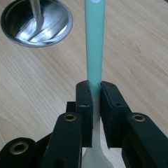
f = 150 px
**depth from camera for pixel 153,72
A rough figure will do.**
Approx. 30 centimeters

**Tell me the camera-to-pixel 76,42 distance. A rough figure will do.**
Approx. 31 centimeters

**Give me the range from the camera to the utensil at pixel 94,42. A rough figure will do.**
Approx. 9 centimeters

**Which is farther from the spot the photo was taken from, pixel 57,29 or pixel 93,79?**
Pixel 57,29

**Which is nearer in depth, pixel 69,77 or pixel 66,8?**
Pixel 69,77

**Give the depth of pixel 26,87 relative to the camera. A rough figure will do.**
Approx. 25 centimeters

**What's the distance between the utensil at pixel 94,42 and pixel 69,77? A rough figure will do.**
Approx. 19 centimeters

